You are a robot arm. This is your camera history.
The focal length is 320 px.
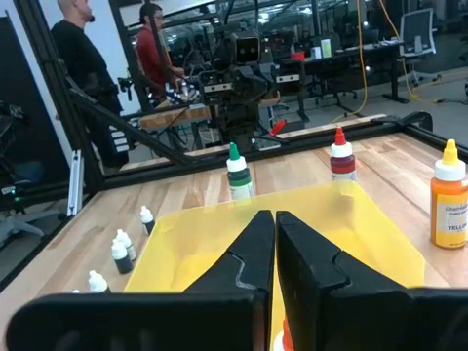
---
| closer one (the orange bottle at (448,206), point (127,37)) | The orange bottle at (448,206) |
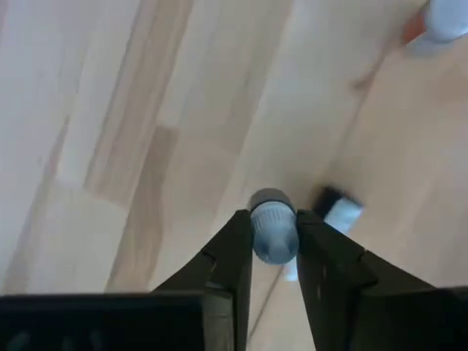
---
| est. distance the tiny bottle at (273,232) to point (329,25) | 0.10 metres |
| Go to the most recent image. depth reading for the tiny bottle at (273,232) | 0.10 metres |
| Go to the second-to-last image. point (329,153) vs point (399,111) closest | Point (329,153) |
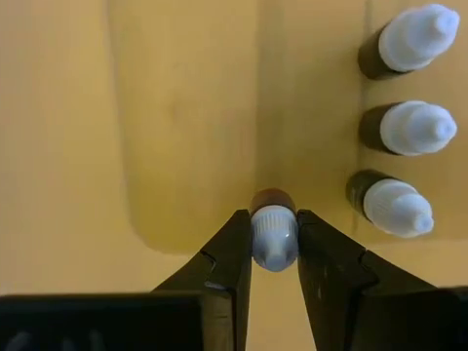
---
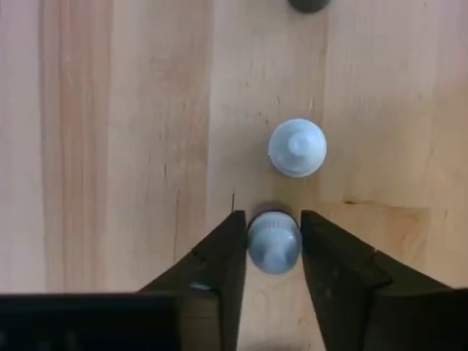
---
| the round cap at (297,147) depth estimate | 0.09 metres |
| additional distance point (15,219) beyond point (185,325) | 0.11 metres |
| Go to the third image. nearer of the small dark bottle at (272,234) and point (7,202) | The small dark bottle at (272,234) |
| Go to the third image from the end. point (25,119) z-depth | 0.17 metres |
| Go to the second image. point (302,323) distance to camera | 0.16 metres |
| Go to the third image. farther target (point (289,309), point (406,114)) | Point (289,309) |
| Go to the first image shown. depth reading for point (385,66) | 4.69 metres |
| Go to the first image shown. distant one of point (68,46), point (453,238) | Point (68,46) |
